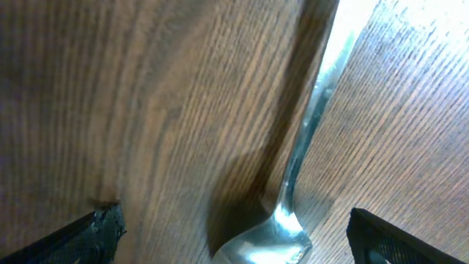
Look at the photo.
With x increasing toward the image's left edge, which of the spoon seen at (274, 243) or the thin metal utensil handle seen at (347, 19) has the larger x?
=> the spoon
When shrinking the frame from the right edge only, which survives the crop longest, the thin metal utensil handle seen at (347, 19) or the spoon seen at (274, 243)?
=> the spoon
Pulled directly away from the camera, would the spoon seen at (274, 243) lead the way ahead of the thin metal utensil handle seen at (347, 19)?
=> yes
Would a camera move just long enough to touch the spoon seen at (274, 243) be too short to touch the thin metal utensil handle seen at (347, 19)?
=> no
